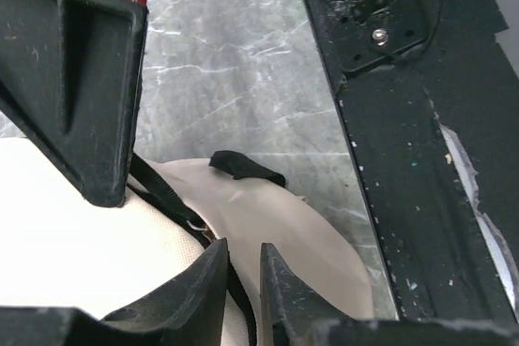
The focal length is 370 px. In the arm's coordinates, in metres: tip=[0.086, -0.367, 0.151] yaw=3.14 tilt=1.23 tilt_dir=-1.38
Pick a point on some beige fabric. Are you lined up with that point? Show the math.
Beige fabric: at (25, 220)
Spot straight below the gripper: (304, 270)
Offset right in the image: about -0.128 m
Offset up in the image: about 0.023 m
Image right, in the arm's axes = (cos(yaw), sin(yaw)) = (cos(3.14), sin(3.14)) = (-1.000, 0.002)
Image up, in the arm's axes = (-sin(yaw), cos(yaw)) = (-0.002, -1.000)
Move = offset right * image right + offset up * image up = -0.128 * (-1.000, 0.002) + 0.023 * (-0.002, -1.000) = (0.128, -0.023) m
Target = tip + move = (0.086, -0.367) + (0.128, -0.023) = (0.214, -0.390) m
Length of the move = sqrt(0.128^2 + (-0.023)^2) = 0.130 m
Lined up (within 0.02 m)? 0.130 >= 0.02, so no
